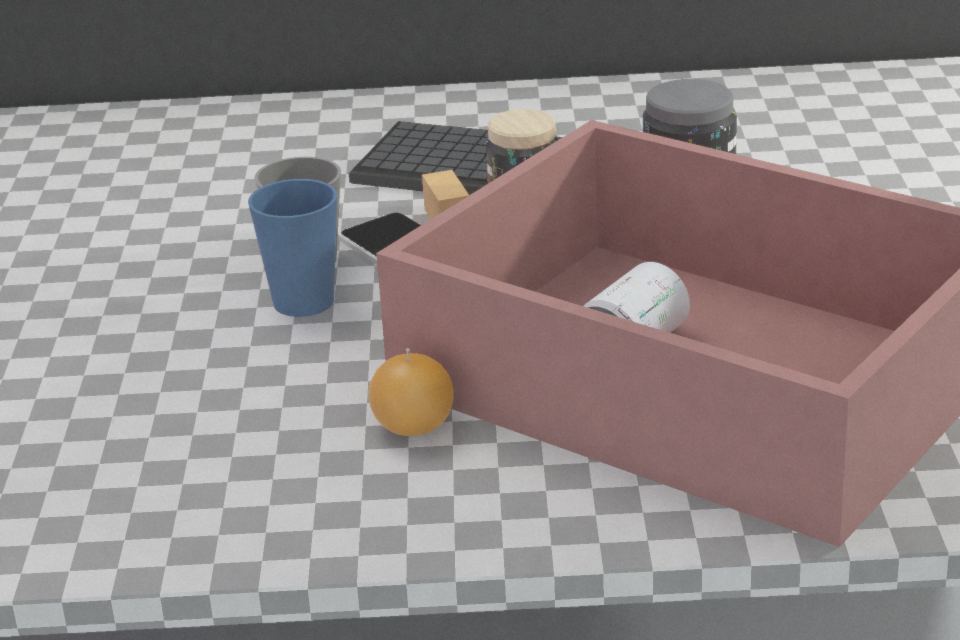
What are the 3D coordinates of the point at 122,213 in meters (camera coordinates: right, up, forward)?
(-0.346, 0.103, 1.796)

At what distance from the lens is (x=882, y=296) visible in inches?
59.69

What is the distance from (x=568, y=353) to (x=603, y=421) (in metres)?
0.06

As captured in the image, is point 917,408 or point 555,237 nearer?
point 917,408

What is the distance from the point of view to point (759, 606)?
7.223ft

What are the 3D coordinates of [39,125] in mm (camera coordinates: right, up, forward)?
(-474, 209, 1998)

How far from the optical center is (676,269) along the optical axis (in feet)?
5.36

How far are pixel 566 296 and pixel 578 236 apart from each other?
0.07 metres

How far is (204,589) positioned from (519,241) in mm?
450

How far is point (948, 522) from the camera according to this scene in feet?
4.25

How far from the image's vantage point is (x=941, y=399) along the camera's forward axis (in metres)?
1.37

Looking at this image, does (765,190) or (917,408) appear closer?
(917,408)

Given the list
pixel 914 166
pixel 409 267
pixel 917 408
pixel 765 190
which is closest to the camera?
pixel 917 408

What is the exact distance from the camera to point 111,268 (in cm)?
169.5

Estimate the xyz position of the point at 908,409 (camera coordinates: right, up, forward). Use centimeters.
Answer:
(30.4, -6.3, 131.6)

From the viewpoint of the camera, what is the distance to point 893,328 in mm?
1523

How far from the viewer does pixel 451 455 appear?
1.40 m

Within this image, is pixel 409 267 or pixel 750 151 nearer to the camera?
pixel 409 267

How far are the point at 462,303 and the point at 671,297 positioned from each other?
194mm

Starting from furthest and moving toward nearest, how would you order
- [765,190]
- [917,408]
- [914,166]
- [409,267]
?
[914,166] → [765,190] → [409,267] → [917,408]

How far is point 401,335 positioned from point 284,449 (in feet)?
0.42

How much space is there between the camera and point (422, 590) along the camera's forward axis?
126.9 centimetres

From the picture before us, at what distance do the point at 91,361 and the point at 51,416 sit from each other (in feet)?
0.28
